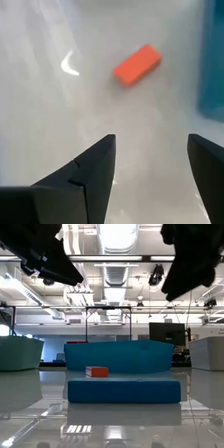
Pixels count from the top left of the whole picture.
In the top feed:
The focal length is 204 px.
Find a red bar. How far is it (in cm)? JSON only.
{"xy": [137, 64], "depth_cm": 25.7}
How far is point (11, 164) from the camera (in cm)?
23.5
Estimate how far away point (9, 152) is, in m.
0.240
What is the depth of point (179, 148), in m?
0.235
